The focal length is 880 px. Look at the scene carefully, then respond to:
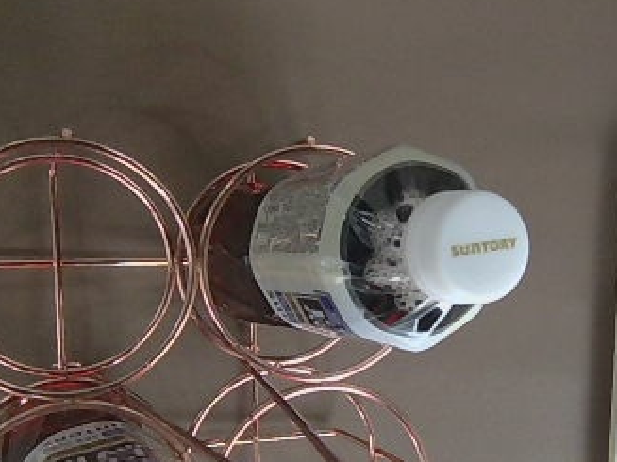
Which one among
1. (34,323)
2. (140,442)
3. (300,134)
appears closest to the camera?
(140,442)

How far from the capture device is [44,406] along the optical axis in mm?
361

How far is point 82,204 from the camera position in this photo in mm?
417

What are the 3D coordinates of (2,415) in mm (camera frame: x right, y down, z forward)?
(-138, 84, 404)

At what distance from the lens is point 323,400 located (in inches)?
17.41

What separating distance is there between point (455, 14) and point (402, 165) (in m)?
0.218

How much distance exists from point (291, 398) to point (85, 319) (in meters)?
0.106

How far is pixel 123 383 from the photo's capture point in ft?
1.304

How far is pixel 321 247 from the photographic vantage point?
26.4 cm

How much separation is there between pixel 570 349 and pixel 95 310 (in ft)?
0.825

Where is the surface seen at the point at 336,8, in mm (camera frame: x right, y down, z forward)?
(14, -108, 443)

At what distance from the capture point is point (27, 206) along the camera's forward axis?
0.412 m

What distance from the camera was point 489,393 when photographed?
0.462 metres

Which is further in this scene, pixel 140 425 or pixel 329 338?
pixel 329 338

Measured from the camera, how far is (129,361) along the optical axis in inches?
16.56

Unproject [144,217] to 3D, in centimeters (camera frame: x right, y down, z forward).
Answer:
(-7.7, -0.6, 42.3)

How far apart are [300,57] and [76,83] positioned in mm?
105

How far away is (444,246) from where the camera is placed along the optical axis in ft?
0.752

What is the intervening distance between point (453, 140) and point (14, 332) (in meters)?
0.234

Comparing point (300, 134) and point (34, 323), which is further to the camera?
point (300, 134)

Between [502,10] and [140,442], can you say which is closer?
[140,442]

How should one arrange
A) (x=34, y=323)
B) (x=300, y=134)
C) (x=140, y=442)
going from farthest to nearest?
(x=300, y=134) → (x=34, y=323) → (x=140, y=442)

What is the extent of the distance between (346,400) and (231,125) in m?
0.148
